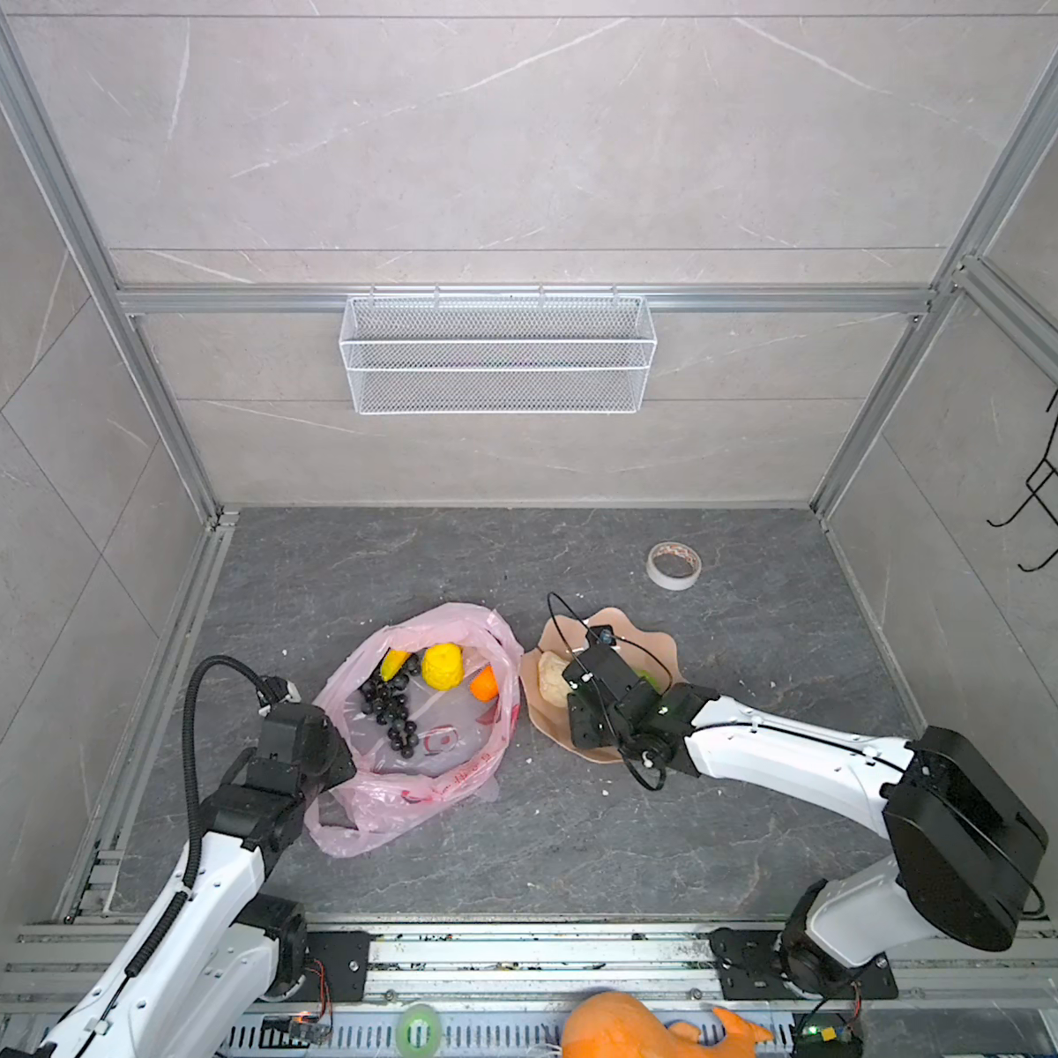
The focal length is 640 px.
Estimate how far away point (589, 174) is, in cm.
81.3
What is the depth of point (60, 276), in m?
0.841
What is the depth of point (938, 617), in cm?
98.7
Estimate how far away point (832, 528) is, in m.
1.268
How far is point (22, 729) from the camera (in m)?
0.779
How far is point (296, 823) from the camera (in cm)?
61.7
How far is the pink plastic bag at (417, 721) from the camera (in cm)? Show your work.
Real span: about 29.9 cm
Edges: (407, 832), (427, 610)
Span in pixels = sqrt((427 - 407)^2 + (832 - 610)^2) = 223 px
Depth = focal length * real span / span in pixels = 640 * 29.9 / 223 = 85.8 cm
